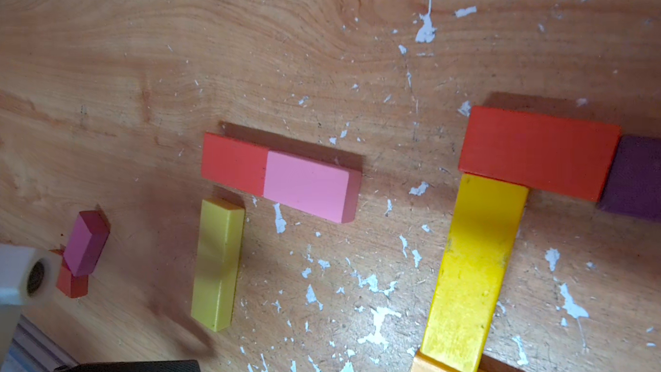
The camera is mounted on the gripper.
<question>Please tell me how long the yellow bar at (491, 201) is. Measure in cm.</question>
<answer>8.9 cm.</answer>
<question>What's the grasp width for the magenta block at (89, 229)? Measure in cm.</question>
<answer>3.3 cm.</answer>
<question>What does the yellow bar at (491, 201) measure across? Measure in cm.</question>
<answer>2.9 cm.</answer>
